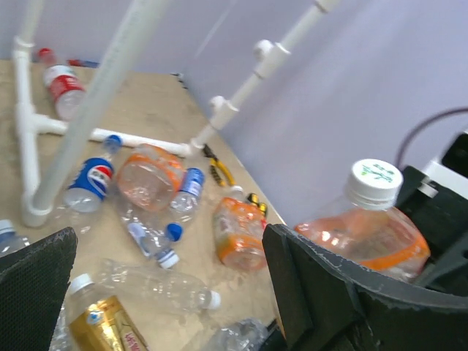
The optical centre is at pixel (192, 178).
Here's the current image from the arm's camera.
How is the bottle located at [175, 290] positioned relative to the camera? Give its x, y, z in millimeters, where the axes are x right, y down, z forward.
-28, 185, 517

